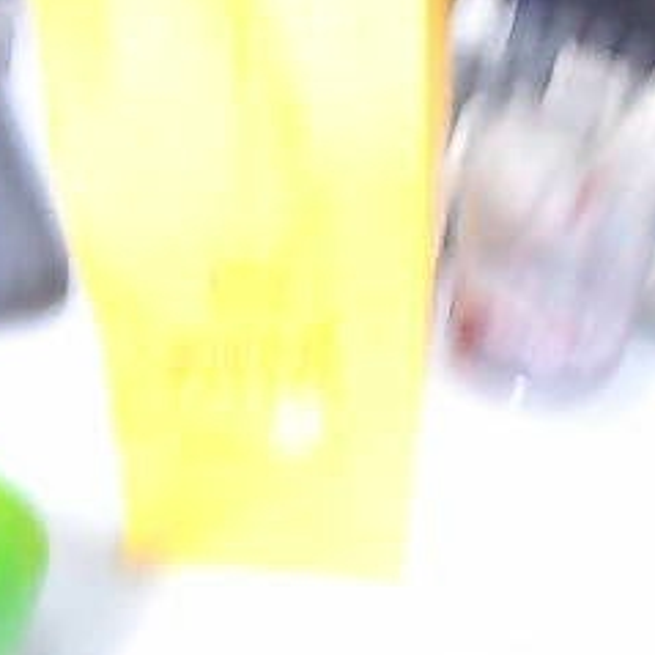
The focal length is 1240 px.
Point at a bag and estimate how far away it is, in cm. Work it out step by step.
Pixel: (242, 168)
Endpoints: (61, 209), (431, 209)
Apparent span = 431 − 61 = 370 px
Physical span ≈ 9.2 cm
Distance from the camera = focal length × physical span / apparent span = 1240 × 9.2 / 370 = 30.8 cm
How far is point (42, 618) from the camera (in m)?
0.388
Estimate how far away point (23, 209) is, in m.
0.505
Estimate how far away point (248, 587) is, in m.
0.406
